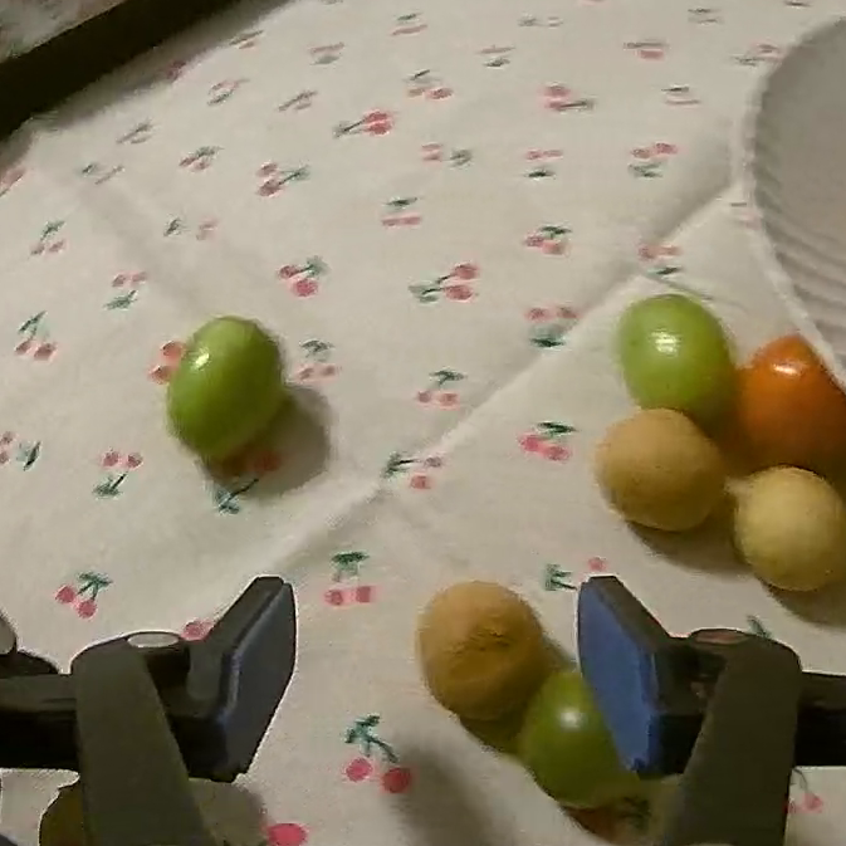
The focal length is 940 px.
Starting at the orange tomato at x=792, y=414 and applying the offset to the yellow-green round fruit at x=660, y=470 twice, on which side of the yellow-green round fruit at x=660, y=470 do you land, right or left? left
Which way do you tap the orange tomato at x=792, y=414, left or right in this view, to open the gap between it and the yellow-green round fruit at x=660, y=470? right
